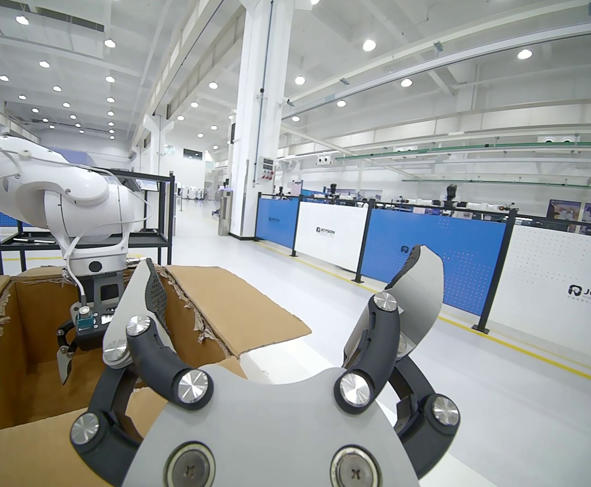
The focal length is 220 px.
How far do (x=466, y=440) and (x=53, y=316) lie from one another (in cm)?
164.9

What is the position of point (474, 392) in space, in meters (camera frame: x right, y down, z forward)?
(1.099, 0.928, 1.384)

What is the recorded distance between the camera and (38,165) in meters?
0.23

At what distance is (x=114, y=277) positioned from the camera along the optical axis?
11.81 inches

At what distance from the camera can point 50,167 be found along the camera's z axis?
0.780 feet

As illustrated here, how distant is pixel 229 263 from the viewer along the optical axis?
3074 mm

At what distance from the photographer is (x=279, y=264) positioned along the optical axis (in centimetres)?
333.6

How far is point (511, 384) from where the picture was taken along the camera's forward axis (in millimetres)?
1488

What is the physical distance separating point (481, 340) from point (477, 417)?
3.425 ft

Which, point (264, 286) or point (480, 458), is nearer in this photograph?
point (480, 458)

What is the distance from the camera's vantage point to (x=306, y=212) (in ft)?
13.22

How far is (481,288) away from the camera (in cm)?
223.7

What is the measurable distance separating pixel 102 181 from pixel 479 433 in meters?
1.78

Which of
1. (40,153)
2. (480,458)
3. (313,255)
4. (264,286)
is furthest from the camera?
(313,255)

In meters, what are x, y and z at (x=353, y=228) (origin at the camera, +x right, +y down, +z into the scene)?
(0.759, -0.176, 3.333)

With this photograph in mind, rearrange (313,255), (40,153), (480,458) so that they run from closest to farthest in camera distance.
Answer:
(40,153)
(480,458)
(313,255)

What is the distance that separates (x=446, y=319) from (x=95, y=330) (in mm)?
2784

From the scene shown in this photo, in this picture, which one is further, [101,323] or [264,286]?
[264,286]

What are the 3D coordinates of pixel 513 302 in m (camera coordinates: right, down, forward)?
(1.956, 0.547, 2.050)

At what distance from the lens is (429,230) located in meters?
2.58

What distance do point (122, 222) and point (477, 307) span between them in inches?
114.20

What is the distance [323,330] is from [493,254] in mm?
1805

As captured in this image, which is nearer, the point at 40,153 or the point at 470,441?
the point at 40,153
